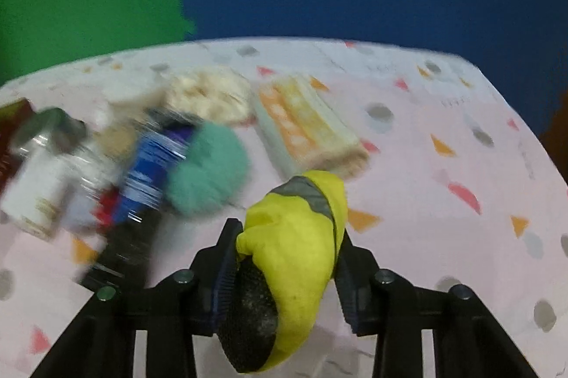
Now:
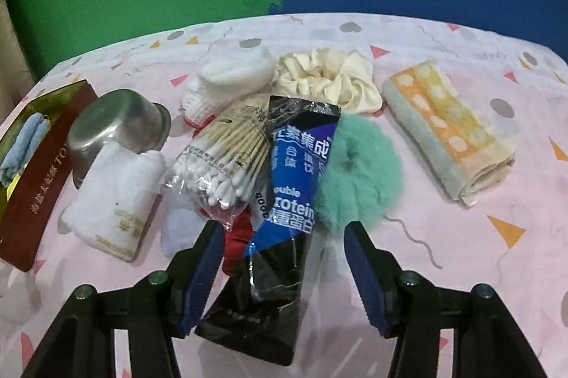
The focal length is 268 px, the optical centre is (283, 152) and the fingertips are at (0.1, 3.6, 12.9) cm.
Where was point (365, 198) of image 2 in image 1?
[199, 184]
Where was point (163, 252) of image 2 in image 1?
[67, 229]
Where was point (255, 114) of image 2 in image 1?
[133, 125]
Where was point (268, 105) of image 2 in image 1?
[145, 118]
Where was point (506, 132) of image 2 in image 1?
[377, 132]
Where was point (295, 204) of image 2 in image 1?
[145, 186]
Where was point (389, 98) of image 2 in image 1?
[256, 109]
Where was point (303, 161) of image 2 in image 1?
[159, 158]
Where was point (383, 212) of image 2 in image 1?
[221, 197]
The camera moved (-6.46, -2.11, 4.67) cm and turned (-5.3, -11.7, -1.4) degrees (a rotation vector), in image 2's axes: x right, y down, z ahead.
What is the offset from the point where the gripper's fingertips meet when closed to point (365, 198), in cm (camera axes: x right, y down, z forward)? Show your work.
In image 1: (199, 184)
Lens distortion: small
With the camera's turn undone = (199, 184) rotated by (5.3, 11.7, 1.4) degrees = (256, 157)
Shift in x = 256 − 365 = -109 px
Pixels from centre = 256 − 283 = -27 px
Depth = (focal length × move right − pixels from centre × move ahead) / shift = (268 × (-6.46) − (-27) × 4.67) / (-109) = (-1731.28 − (-126.09)) / (-109) = -1605.19 / (-109) = 14.7 cm
Right of the camera ≈ 4.7 cm
Down from the camera ≈ 2.6 cm
Offset = (right, down, depth) − fingertips = (4.7, 2.6, 14.7) − (0.1, 3.6, 12.9) = (4.6, -1.0, 1.8) cm
Between the fingers? no
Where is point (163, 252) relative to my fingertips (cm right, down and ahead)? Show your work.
In image 1: (67, 229)
Lens distortion: too large to triangulate
Estimated depth ≈ 15.3 cm
Right of the camera ≈ -7.7 cm
Down from the camera ≈ 6.5 cm
Offset = (right, down, depth) − fingertips = (-7.7, 6.5, 15.3) − (0.1, 3.6, 12.9) = (-7.8, 2.9, 2.4) cm
Between the fingers? no
